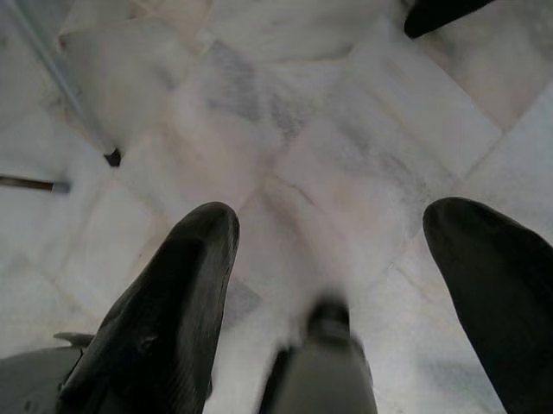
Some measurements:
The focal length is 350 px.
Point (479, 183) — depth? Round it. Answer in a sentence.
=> Point (479, 183) sits about 0.60 m away.
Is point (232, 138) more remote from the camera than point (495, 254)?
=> Yes.
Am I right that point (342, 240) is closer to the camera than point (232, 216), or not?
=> No.
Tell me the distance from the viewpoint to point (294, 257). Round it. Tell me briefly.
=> About 0.64 m.
